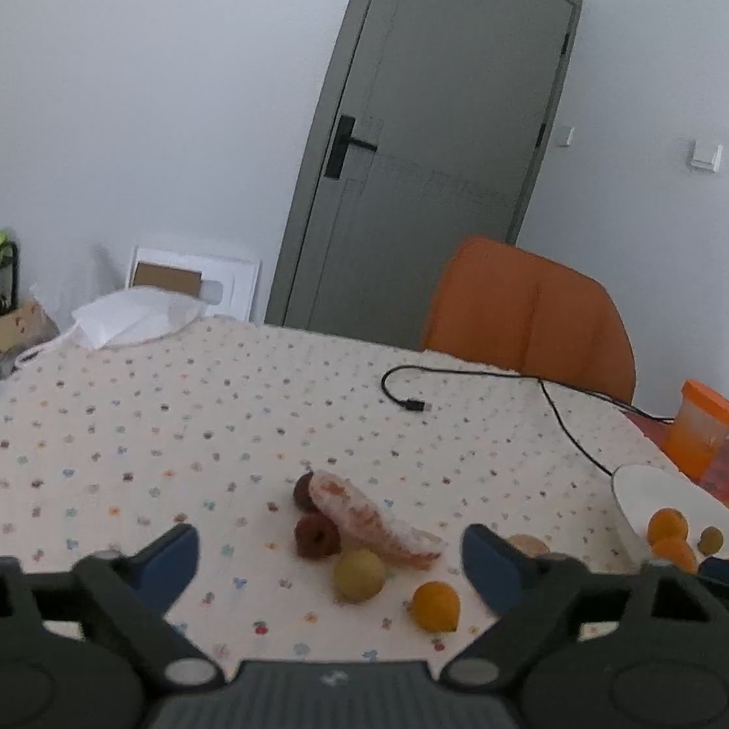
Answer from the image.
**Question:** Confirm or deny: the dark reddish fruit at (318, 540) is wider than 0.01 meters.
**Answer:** Yes.

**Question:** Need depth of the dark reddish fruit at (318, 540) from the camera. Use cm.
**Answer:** Roughly 24.6 centimeters from the viewpoint.

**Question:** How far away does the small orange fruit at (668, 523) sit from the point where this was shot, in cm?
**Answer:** I'd estimate 31.4 centimeters.

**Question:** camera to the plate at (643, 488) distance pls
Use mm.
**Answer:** About 370 millimeters from the camera.

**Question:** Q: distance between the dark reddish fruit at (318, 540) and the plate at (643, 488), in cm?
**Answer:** Roughly 31.4 centimeters.

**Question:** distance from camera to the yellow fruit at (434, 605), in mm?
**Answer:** The depth is 221 millimeters.

